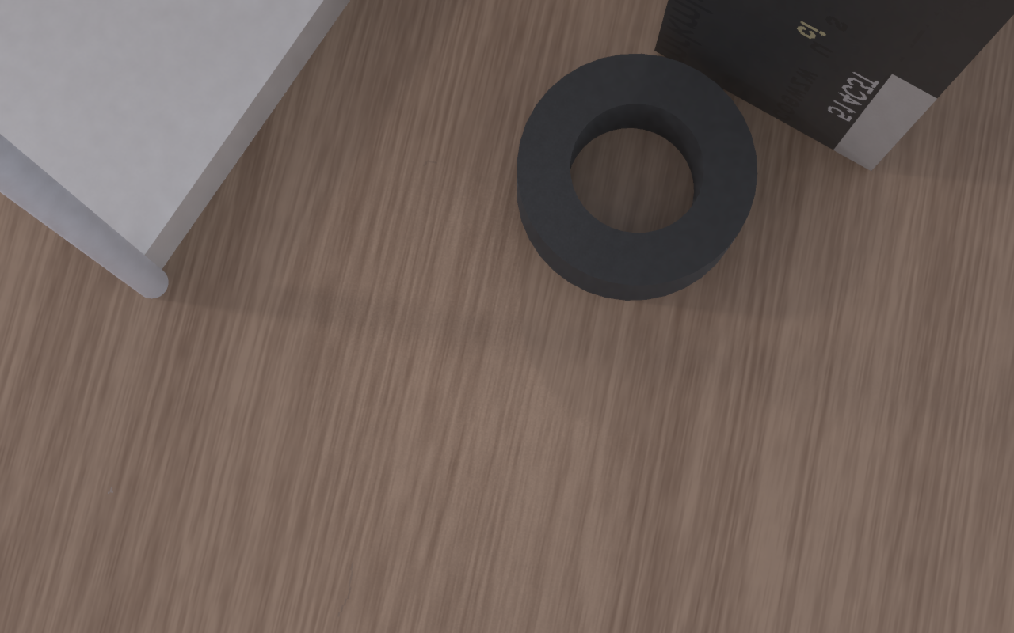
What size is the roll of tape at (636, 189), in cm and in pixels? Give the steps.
Actual size: about 5.9 cm
Edge pixels: (636, 54), (636, 299)
Apparent size = 299 - 54 = 245 px
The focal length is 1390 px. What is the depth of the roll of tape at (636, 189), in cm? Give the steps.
Depth = focal length * actual size / apparent size = 1390 * 5.9 / 245 = 33.5 cm
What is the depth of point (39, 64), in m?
0.340
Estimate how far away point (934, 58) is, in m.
0.281
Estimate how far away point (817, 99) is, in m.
0.329
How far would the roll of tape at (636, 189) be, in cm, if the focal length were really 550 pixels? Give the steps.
Depth = focal length * actual size / apparent size = 550 * 5.9 / 245 = 13.2 cm
